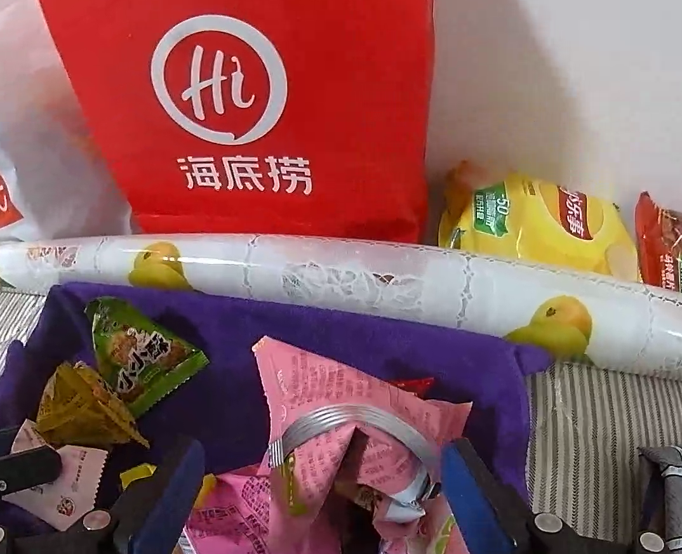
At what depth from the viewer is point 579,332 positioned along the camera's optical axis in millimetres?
192

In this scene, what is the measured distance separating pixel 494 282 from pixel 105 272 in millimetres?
257

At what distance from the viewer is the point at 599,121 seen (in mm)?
261

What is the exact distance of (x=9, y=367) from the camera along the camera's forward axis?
0.675 ft

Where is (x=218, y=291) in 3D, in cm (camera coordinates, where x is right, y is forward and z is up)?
(-7.6, 23.4, -0.8)

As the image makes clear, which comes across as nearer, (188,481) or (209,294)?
(188,481)

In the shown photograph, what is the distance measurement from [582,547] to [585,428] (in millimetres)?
185

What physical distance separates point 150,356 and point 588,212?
33.3 cm

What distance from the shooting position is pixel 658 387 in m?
0.214

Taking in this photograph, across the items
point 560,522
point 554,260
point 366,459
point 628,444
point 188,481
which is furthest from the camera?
point 554,260

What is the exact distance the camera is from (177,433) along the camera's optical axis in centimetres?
20.8

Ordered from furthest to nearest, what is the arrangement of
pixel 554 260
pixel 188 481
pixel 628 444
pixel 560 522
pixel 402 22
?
pixel 554 260 → pixel 628 444 → pixel 402 22 → pixel 188 481 → pixel 560 522

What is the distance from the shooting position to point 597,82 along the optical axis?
0.780 ft

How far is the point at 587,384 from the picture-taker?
0.223 metres

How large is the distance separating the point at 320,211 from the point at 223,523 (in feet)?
0.616

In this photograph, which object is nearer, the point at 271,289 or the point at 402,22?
the point at 402,22

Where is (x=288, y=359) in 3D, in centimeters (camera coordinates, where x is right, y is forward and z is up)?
(-2.0, 14.4, -3.1)

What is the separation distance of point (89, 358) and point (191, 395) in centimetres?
9.8

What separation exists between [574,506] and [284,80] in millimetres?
286

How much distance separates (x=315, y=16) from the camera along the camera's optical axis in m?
0.157

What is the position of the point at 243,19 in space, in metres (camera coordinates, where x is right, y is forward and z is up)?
(-0.045, 0.161, 0.132)

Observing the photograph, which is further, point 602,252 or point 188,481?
point 602,252

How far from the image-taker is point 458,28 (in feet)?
0.804
